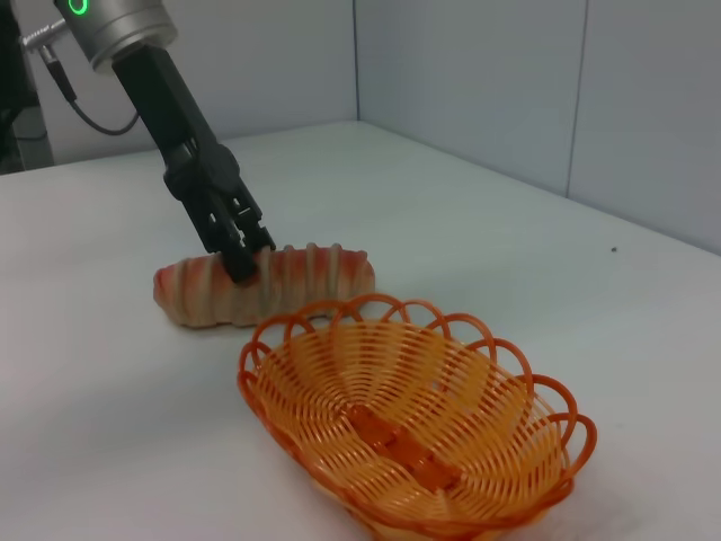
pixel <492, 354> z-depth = 34.1 cm
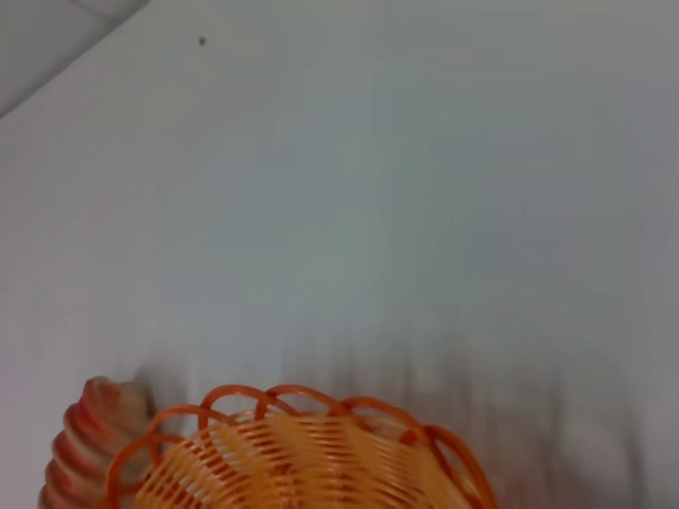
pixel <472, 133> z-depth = 23.9 cm
